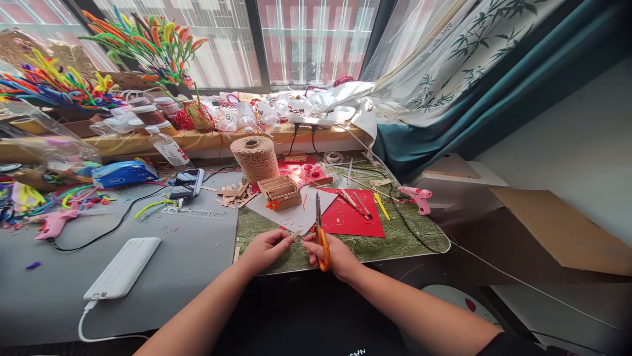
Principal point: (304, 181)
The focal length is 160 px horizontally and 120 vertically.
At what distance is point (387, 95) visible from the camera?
83.1 cm

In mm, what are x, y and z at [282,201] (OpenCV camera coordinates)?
(-64, 76, 452)

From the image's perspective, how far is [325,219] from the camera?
475 mm

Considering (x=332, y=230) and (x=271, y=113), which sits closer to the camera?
(x=332, y=230)

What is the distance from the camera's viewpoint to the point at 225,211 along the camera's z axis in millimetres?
498

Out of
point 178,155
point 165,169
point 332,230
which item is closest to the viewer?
point 332,230

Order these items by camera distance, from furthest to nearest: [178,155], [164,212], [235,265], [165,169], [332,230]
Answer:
1. [165,169]
2. [178,155]
3. [164,212]
4. [332,230]
5. [235,265]

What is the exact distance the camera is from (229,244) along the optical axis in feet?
1.379

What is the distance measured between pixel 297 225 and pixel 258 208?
0.495 feet

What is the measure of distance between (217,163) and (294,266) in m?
0.617

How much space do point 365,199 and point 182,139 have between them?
71.0 centimetres

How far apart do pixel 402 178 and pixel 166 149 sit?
102.0cm

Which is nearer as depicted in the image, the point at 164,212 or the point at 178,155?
the point at 164,212

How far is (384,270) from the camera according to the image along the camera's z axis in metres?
0.981

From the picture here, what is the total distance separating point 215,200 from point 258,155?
264 millimetres

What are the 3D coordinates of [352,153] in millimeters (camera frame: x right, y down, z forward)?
(230, -181, 748)

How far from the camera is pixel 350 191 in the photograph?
1.830 ft

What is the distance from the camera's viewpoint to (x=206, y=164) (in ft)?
2.252

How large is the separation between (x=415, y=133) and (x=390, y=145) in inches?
4.58

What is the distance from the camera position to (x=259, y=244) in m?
0.325

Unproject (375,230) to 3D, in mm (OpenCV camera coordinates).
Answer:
(203, 186, 448)

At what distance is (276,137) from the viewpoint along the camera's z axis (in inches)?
23.63
